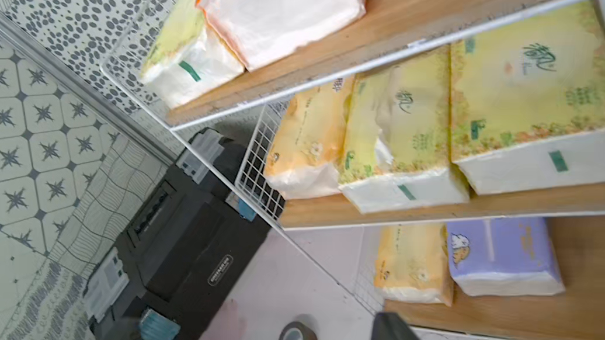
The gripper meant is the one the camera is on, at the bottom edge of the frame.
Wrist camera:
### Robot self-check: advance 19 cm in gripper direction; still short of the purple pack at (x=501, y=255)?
yes

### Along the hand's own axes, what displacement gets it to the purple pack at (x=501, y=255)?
In gripper coordinates, the offset from the fingertips to the purple pack at (x=501, y=255) is 0.267 m to the right, 0.231 m down and 0.254 m forward.

